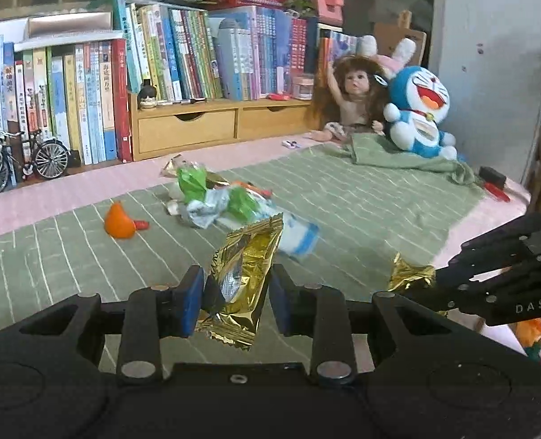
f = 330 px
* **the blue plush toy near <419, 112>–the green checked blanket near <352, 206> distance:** 0.378 m
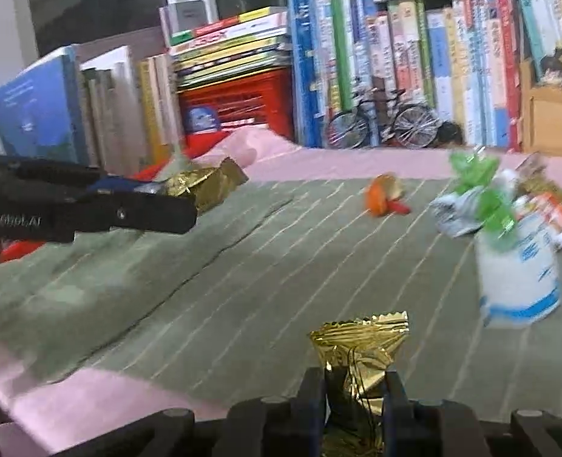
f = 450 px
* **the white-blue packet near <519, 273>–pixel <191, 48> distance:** 0.698 m
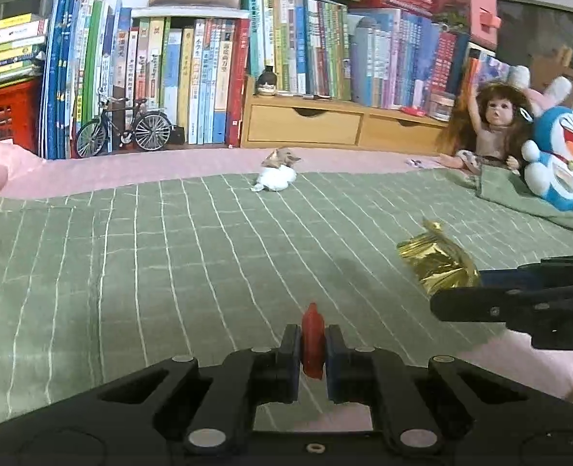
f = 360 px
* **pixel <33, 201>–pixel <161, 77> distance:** 0.309 m
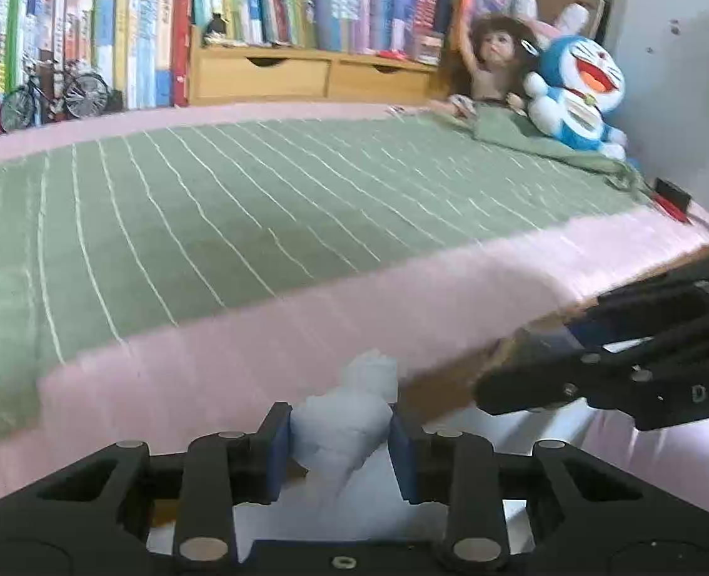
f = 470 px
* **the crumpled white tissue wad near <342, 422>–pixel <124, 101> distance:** 0.680 m
